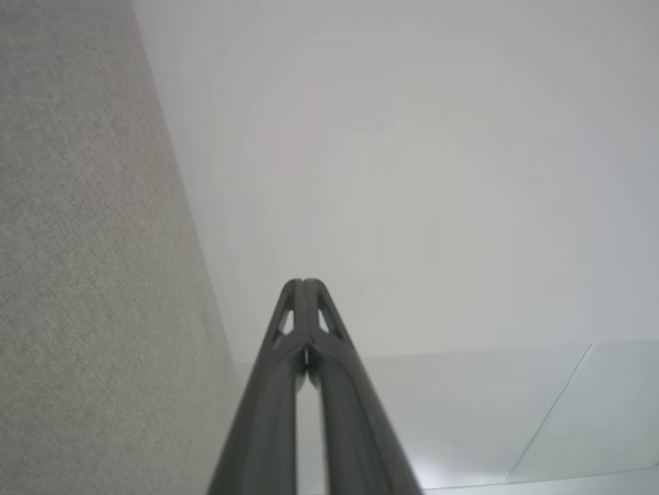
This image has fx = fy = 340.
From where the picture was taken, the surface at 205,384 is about 36.6 centimeters away.
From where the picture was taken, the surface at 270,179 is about 51.9 centimeters away.
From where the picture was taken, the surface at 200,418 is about 34.5 centimeters away.
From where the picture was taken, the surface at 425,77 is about 45.9 centimeters away.
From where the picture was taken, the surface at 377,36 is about 43.6 centimeters away.
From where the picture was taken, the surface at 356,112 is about 47.3 centimeters away.
